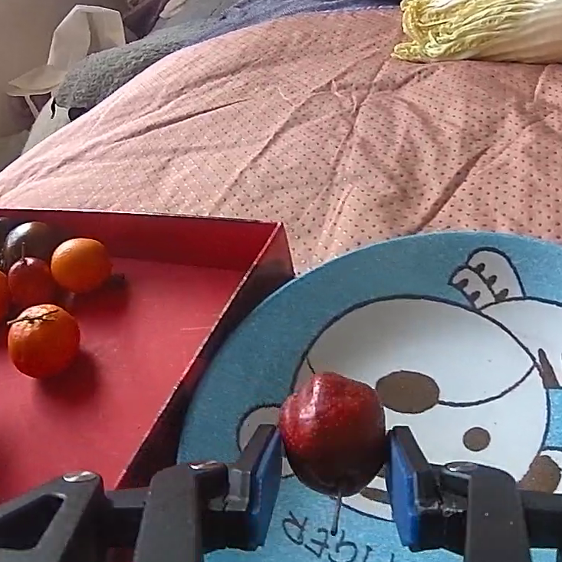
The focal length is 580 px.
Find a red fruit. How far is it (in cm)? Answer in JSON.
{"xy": [333, 425], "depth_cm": 12.9}
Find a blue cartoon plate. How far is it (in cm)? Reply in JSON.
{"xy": [520, 356], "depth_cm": 23.9}
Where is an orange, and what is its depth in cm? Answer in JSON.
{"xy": [81, 266], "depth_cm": 30.0}
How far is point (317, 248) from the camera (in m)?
0.311
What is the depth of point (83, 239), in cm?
30.9
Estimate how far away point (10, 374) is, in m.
0.279
